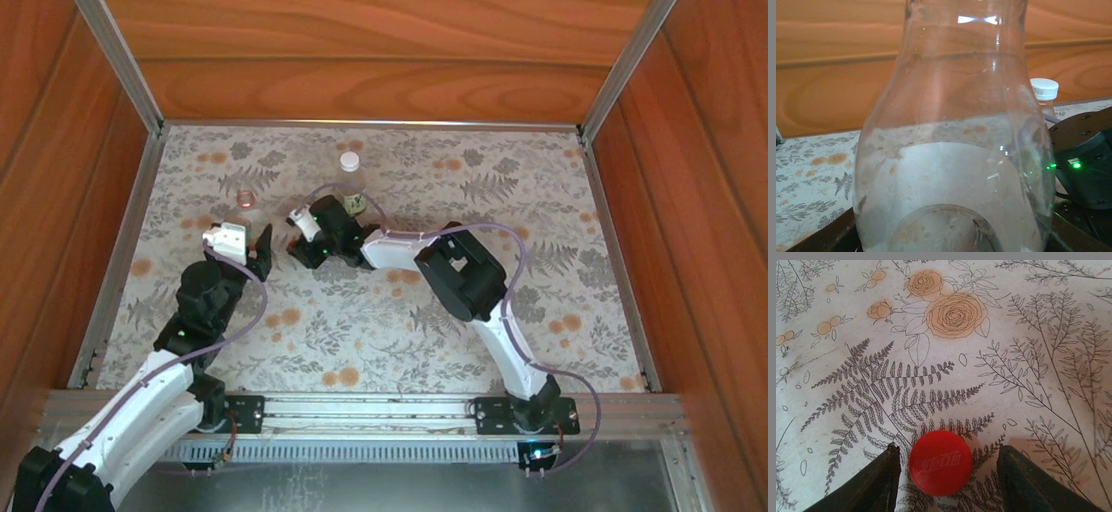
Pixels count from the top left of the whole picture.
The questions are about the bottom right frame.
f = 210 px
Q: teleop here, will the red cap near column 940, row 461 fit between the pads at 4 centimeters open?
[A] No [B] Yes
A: [B] Yes
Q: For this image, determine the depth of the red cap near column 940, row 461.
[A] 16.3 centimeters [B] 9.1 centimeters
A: [B] 9.1 centimeters
